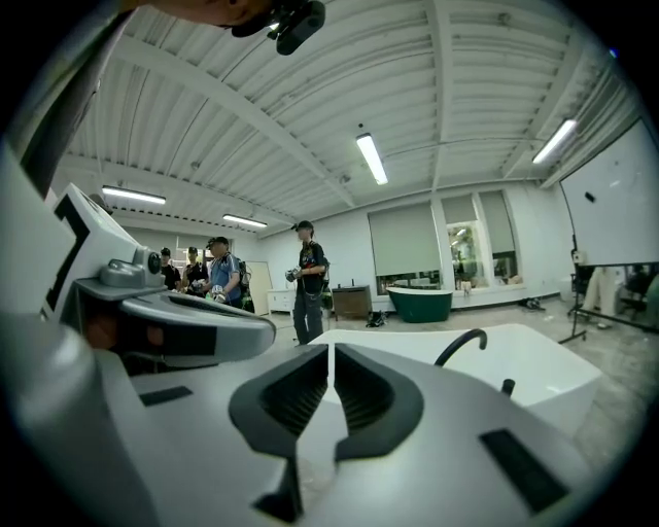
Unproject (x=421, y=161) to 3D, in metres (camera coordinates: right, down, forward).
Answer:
(1.632, -1.852, 2.245)

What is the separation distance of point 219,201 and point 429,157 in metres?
3.95

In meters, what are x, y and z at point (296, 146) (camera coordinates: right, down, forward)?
(-0.445, -1.544, 1.729)

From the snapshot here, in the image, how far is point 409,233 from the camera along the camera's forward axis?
3.37 metres

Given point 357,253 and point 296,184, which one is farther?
point 357,253

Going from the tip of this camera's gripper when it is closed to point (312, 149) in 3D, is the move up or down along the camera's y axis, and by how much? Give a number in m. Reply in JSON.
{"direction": "up", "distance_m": 1.731}

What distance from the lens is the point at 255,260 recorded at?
5.01 metres

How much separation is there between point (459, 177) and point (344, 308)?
382.5cm

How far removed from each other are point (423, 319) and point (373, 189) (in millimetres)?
2887

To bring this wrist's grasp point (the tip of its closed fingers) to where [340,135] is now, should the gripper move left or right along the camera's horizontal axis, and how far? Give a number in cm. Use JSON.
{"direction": "right", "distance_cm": 14.3}

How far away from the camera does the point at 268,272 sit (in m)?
5.10

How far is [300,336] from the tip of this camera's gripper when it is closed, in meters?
2.13

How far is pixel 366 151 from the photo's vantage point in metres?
1.68

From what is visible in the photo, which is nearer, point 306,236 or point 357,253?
point 306,236

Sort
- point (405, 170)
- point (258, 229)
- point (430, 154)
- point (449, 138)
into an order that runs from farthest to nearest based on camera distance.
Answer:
point (258, 229) → point (405, 170) → point (430, 154) → point (449, 138)

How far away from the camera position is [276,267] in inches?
196.34

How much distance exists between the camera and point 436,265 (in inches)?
122.94

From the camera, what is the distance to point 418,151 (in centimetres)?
201.4

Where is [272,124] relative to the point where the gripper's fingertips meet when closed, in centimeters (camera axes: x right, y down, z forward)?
(-64.9, -165.5, 124.8)

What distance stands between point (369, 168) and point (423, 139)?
1010mm

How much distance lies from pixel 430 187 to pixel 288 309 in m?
4.67

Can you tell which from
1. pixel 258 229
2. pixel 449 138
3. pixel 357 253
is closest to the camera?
pixel 449 138

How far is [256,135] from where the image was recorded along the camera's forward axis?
1.53 metres

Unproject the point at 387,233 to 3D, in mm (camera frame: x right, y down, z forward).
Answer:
(1388, -763, 3594)

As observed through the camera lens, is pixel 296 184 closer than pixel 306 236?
No

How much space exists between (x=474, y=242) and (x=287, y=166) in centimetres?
402.7

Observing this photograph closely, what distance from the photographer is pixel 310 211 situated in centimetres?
409.4
